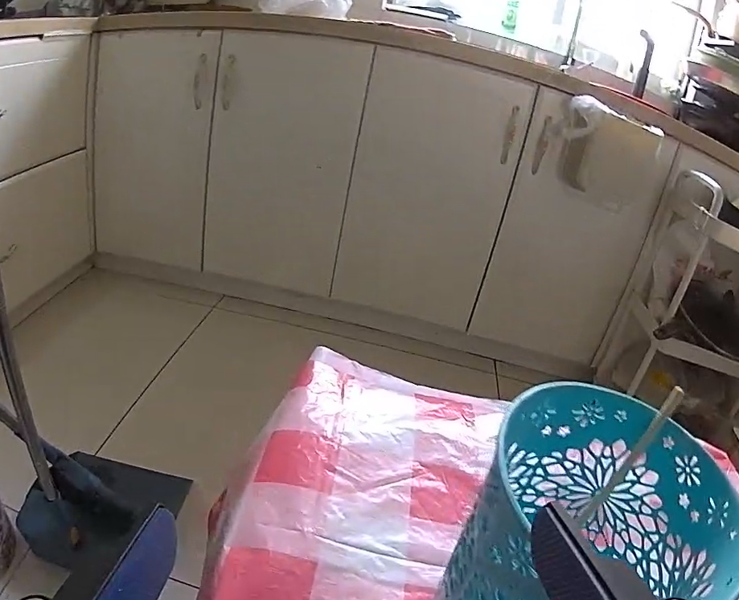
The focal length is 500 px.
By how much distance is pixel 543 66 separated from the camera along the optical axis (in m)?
0.97

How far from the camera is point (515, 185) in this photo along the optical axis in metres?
1.10

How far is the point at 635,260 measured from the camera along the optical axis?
111.9 centimetres

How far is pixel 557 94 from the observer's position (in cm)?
99.0

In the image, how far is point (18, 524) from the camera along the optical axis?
552 mm

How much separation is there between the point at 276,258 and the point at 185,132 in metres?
0.41

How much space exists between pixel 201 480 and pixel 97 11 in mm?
1525

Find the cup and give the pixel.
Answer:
[586, 542]

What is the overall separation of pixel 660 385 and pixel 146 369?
47.89 inches

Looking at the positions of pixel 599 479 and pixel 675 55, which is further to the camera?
pixel 675 55

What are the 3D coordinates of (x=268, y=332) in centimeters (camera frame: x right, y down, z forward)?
(-25.9, 8.2, 124.8)

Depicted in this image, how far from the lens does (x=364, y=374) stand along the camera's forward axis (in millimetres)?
458

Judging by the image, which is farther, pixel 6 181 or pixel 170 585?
pixel 6 181

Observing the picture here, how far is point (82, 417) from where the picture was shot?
87.1 cm

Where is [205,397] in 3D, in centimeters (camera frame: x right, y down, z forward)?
(-34.9, 20.3, 99.8)

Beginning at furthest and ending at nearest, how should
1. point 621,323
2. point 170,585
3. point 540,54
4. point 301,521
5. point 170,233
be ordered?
point 540,54 → point 170,233 → point 621,323 → point 170,585 → point 301,521

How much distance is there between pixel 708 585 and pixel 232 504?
0.30 m

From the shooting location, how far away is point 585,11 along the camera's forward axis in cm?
136.7
